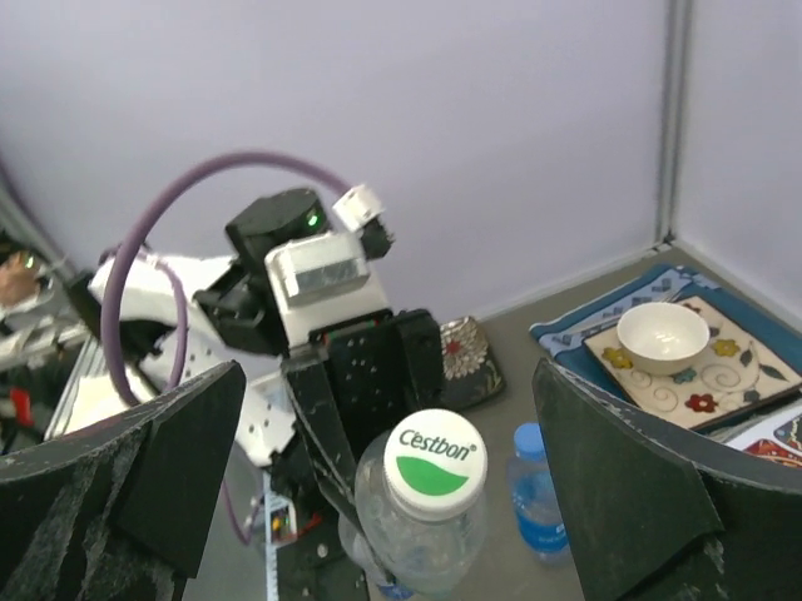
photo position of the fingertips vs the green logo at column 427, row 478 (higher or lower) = higher
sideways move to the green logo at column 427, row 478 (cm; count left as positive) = -1.2
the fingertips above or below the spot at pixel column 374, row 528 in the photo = above
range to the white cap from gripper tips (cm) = 2.8
